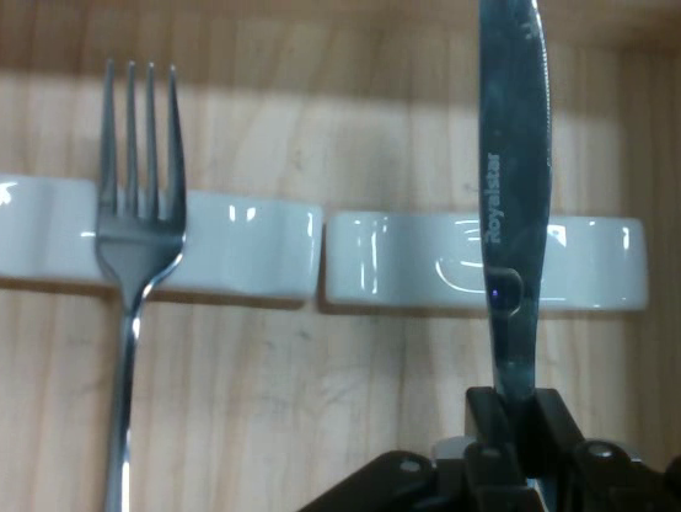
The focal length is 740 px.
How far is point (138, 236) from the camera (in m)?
0.242
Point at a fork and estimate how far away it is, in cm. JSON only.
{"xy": [133, 245], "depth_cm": 24.2}
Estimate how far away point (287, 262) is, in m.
0.251
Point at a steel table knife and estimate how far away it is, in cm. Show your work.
Location: (513, 186)
Opposite edges: (480, 212), (548, 212)
Size in the image = 548 − 480 = 68 px
Actual size ≈ 1.5 cm
Distance = focal length × actual size / size in the image = 740 × 1.5 / 68 = 16.3 cm
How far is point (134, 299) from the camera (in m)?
0.242
